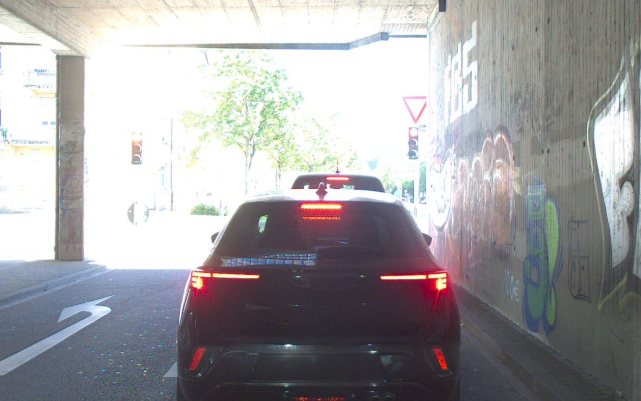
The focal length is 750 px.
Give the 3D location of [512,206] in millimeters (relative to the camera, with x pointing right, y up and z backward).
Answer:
(2274, -71, -8766)

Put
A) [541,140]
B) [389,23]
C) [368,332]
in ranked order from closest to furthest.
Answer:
1. [368,332]
2. [541,140]
3. [389,23]

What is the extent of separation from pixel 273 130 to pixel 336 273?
2228 inches

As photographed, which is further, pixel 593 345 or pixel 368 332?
pixel 593 345

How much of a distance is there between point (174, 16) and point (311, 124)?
210 feet

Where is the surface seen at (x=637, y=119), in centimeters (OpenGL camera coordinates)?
(227, 55, -526)

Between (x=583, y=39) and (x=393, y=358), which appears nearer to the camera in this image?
(x=393, y=358)

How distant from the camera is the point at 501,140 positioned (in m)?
9.39

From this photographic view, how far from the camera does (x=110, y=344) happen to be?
301 inches

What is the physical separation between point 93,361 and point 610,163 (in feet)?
15.6

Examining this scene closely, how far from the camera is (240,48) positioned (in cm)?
1758

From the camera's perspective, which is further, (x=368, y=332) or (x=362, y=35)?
(x=362, y=35)

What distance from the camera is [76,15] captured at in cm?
1462

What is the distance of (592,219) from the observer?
6121 millimetres

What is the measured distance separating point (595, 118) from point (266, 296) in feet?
10.8

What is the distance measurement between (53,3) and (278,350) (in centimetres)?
1117

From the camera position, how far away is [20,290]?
36.5 feet

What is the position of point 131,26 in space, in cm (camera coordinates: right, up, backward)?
(-386, 339, -1544)

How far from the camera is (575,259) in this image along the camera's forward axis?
6580 millimetres

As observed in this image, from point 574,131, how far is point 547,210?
3.26 ft

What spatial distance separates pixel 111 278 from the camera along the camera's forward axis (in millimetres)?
13395

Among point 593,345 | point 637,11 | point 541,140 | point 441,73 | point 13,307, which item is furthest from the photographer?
point 441,73

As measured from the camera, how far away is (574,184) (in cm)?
663
